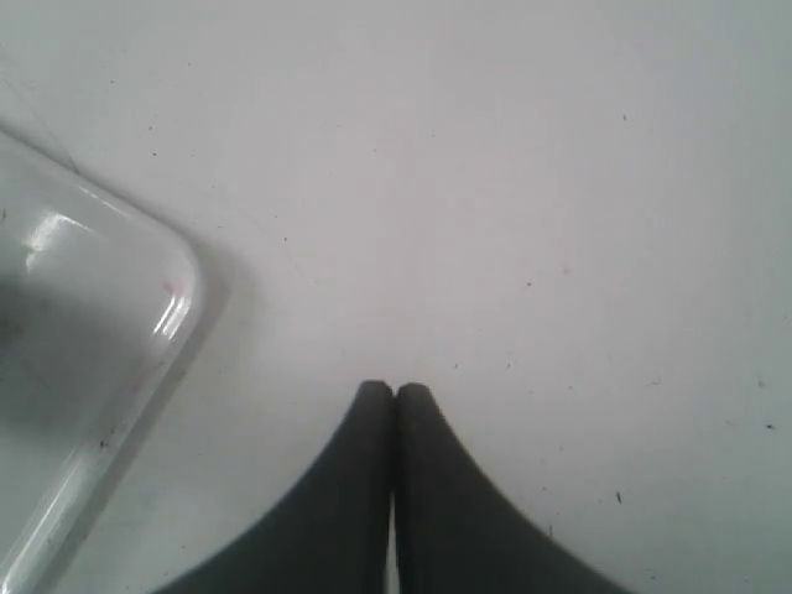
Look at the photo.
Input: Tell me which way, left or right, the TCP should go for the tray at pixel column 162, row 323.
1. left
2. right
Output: 1
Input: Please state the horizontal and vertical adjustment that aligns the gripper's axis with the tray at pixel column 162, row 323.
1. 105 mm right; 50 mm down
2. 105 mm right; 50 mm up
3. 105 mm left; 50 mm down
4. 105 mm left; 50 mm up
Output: 3
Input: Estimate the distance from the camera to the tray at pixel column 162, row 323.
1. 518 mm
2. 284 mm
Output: 2
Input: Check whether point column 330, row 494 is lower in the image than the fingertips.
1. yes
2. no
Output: 1
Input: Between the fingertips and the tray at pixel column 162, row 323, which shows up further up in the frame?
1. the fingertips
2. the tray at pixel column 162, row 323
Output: 2
